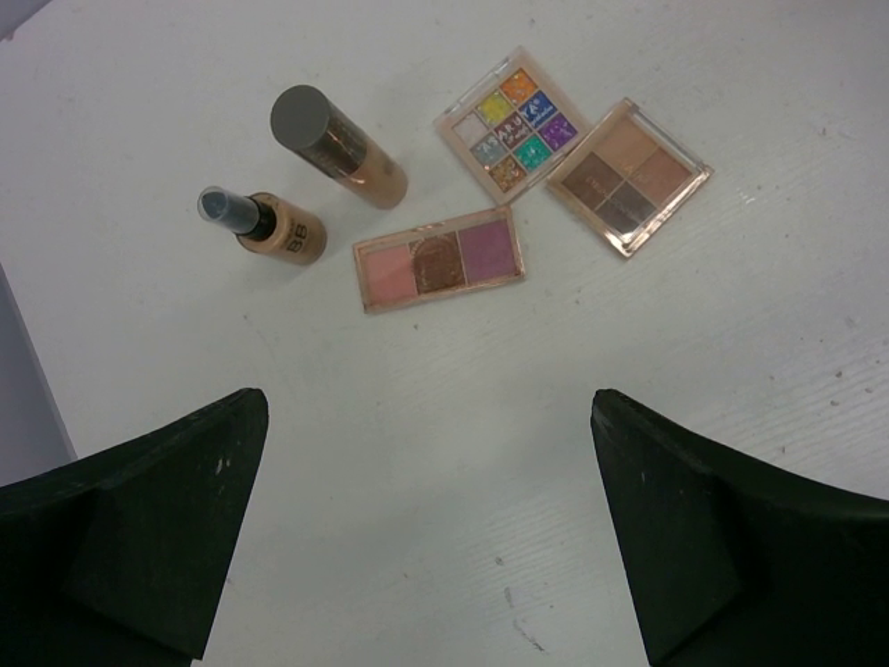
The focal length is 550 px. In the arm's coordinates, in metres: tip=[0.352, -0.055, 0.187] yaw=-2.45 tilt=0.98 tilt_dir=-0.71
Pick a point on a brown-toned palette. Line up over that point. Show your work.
Brown-toned palette: at (628, 177)
Spot straight below the gripper: (514, 388)
Error right in the image ≈ 0.069 m
Error up in the image ≈ 0.124 m
Image right, in the arm's axes = (cos(yaw), sin(yaw)) = (cos(-2.45), sin(-2.45)) = (-0.770, -0.638)
Image up, in the arm's axes = (-sin(yaw), cos(yaw)) = (0.638, -0.770)
Move = error right · image right + error up · image up = 0.069 · (-0.770, -0.638) + 0.124 · (0.638, -0.770) = (0.026, -0.140) m
Target = tip + move = (0.352, -0.055) + (0.026, -0.140) = (0.378, -0.195) m
Distance to move = √(0.026² + (-0.140)²) = 0.142 m
Lined up before moving (within 0.02 m)? 0.142 ≥ 0.02, so no
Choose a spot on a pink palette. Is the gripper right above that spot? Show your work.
Pink palette: at (467, 253)
Spot straight below the gripper: (514, 388)
Error right in the image ≈ -0.027 m
Error up in the image ≈ 0.083 m
Image right, in the arm's axes = (cos(yaw), sin(yaw)) = (cos(-2.45), sin(-2.45)) = (-0.770, -0.638)
Image up, in the arm's axes = (-sin(yaw), cos(yaw)) = (0.638, -0.770)
Move = error right · image right + error up · image up = -0.027 · (-0.770, -0.638) + 0.083 · (0.638, -0.770) = (0.074, -0.047) m
Target = tip + move = (0.352, -0.055) + (0.074, -0.047) = (0.426, -0.102) m
Distance to move = √(0.074² + (-0.047)²) = 0.088 m
Lined up (within 0.02 m)? 0.088 ≥ 0.02, so no
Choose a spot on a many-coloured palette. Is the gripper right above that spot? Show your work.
Many-coloured palette: at (514, 125)
Spot straight below the gripper: (514, 388)
Error right in the image ≈ 0.003 m
Error up in the image ≈ 0.161 m
Image right, in the arm's axes = (cos(yaw), sin(yaw)) = (cos(-2.45), sin(-2.45)) = (-0.770, -0.638)
Image up, in the arm's axes = (-sin(yaw), cos(yaw)) = (0.638, -0.770)
Move = error right · image right + error up · image up = 0.003 · (-0.770, -0.638) + 0.161 · (0.638, -0.770) = (0.100, -0.126) m
Target = tip + move = (0.352, -0.055) + (0.100, -0.126) = (0.452, -0.181) m
Distance to move = √(0.100² + (-0.126)²) = 0.161 m
Lined up (within 0.02 m)? 0.161 ≥ 0.02, so no
